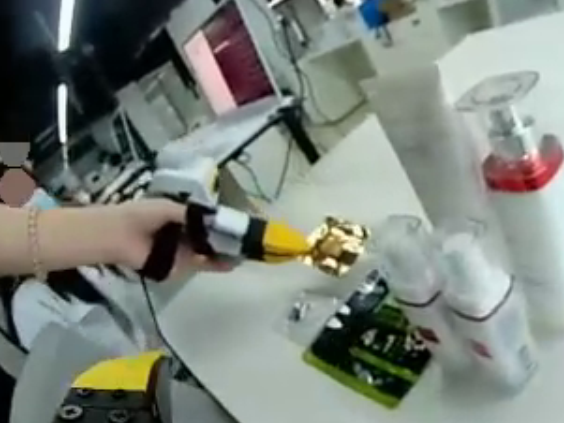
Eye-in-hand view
Prompt: Using depth, how far is the dark green flat pack @ (373, 349) from the surface at (287, 195) (centimeters)?
Response: 44.3

Prompt: how far between the surface at (474, 386) and the surface at (430, 251)
(Unit: centimeters)
Response: 10.7

Prompt: Which is nearest the camera out of the surface at (563, 137) and the surface at (199, 298)?
Response: surface at (563, 137)

Prompt: Estimate depth: the dark green flat pack @ (373, 349). (Unit: centimeters)
Response: 29.2

Prompt: Give me the range from the camera to the surface at (538, 397). (Unit: centimeters)
Response: 17.7

Prompt: Find which of the surface at (450, 300) and the surface at (287, 195) lies farther from the camera.
Response: surface at (287, 195)

Prompt: I want to know how far the surface at (474, 386) is from the camera. (Unit: centimeters)
Response: 21.4

